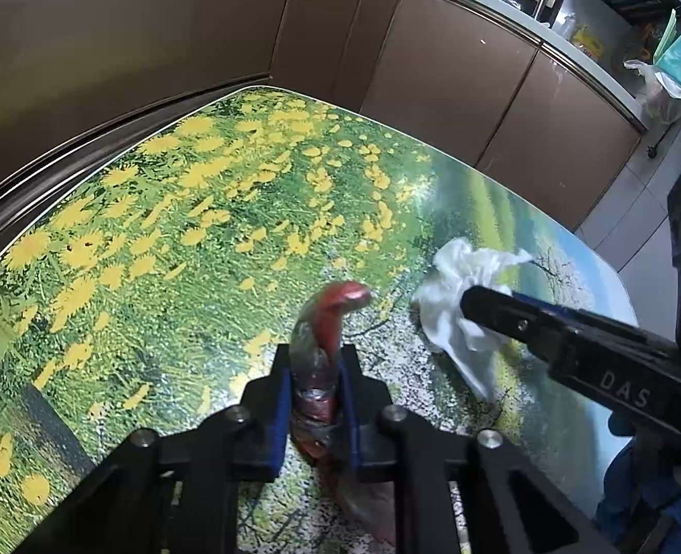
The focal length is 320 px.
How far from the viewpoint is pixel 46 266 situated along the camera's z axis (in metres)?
0.112

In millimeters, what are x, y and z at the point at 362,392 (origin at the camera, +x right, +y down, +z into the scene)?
(7, 35, 92)

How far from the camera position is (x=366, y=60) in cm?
78.8

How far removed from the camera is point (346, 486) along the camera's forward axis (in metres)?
0.100

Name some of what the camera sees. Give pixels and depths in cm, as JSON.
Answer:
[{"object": "flower-print table", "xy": [157, 211], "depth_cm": 16.0}, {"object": "tissue", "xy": [455, 293], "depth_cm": 15.5}, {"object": "crushed plastic bottle", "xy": [329, 314], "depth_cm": 9.9}]

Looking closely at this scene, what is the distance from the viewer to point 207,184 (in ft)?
0.611

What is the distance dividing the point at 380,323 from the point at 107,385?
132mm

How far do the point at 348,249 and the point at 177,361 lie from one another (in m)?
0.113

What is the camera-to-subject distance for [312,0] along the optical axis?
0.401m

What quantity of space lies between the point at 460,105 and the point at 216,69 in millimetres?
803

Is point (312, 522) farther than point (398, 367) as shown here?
No

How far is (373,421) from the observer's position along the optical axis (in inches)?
3.13

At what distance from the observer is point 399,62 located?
0.837m

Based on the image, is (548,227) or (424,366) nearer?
(424,366)

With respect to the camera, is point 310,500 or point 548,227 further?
point 548,227

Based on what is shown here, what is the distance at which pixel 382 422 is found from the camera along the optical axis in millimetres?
77

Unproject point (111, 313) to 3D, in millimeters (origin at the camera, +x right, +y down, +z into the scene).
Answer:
(-103, 18, 115)

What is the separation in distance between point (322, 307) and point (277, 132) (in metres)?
0.212
